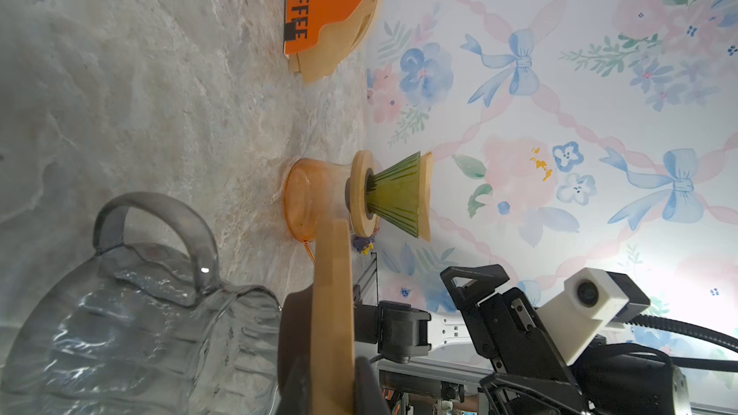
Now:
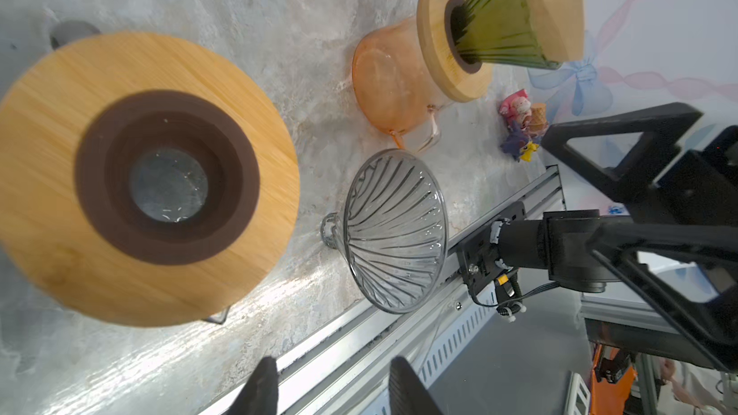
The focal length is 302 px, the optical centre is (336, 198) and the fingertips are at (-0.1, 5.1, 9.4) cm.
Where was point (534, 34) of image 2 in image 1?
[418, 216]
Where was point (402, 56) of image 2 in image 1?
[320, 189]
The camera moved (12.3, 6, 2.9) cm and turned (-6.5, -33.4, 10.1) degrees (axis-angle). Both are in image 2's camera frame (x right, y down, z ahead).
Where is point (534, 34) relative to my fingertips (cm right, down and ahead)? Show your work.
Match in image 1: (418, 216)
Lens distortion: small
Corrected for the turn = (418, 216) rotated by (6.5, 33.4, -10.1) degrees = (678, 139)
Parallax in x = 678 − 534 = 144 px
Pixels from centre = 678 − 336 = 342 px
Depth = (focal length × move right − pixels from centre × move ahead) / parallax = (302 × 12.3 − 342 × 2.9) / 144 = (3714.6 − 991.8) / 144 = 2722.8 / 144 = 18.9 cm
Right of the camera ≈ 12.5 cm
Down from the camera ≈ -9.6 cm
Offset = (right, down, depth) − fingertips = (12.5, -9.6, 18.9) − (-0.1, 5.1, 9.4) = (12.6, -14.7, 9.5) cm
Between the fingers? no
